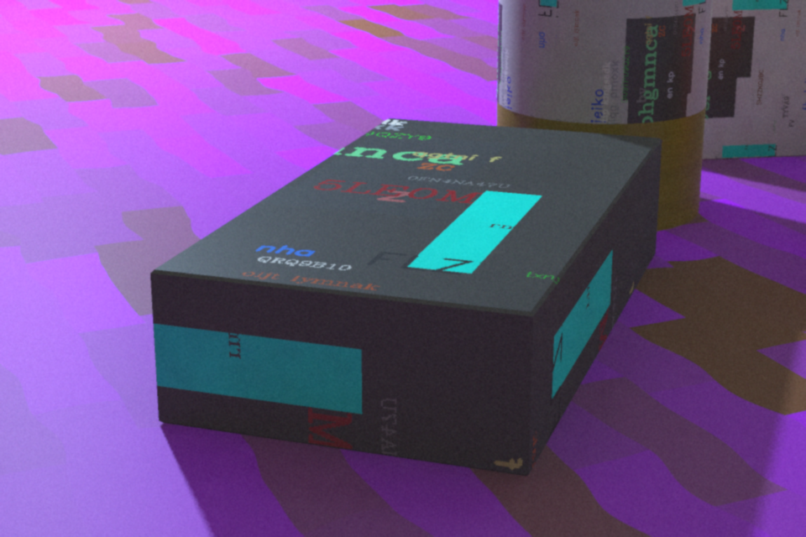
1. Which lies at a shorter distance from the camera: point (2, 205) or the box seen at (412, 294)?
box seen at (412, 294)
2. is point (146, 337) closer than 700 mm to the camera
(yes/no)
Yes
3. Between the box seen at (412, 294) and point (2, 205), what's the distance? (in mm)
268
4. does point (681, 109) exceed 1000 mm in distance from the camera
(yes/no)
No
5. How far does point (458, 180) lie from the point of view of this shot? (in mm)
439
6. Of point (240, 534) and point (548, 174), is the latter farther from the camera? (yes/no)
Yes
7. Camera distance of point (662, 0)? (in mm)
502
